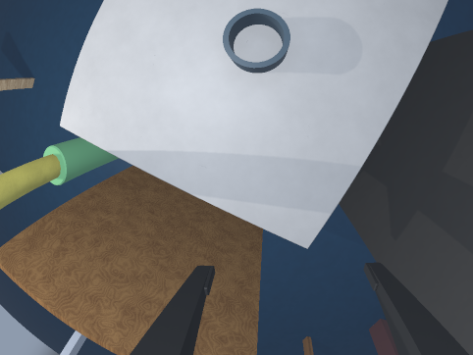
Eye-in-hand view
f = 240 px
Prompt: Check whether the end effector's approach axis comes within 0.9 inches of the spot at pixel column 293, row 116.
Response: No

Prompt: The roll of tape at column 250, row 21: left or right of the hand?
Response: Left

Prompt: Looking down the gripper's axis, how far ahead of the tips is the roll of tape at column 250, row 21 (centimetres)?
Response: 28.3 centimetres

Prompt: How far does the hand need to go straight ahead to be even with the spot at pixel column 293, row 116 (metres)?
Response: 0.297 metres

